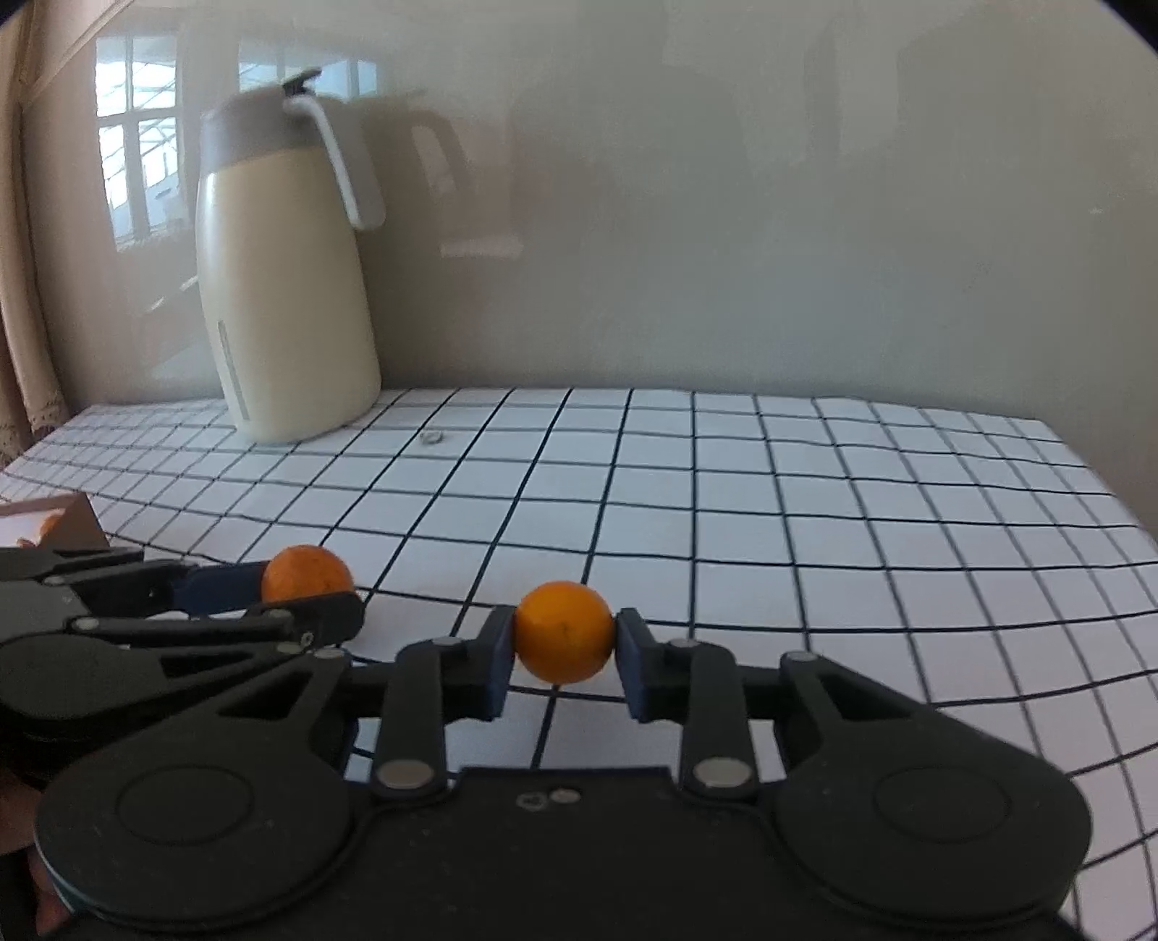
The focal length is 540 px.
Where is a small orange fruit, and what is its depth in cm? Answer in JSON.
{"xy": [564, 628], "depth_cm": 12.9}
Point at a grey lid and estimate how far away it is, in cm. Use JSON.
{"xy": [251, 125], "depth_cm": 25.9}
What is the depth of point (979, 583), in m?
0.20
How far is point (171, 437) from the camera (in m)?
0.42
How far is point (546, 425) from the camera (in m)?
0.37
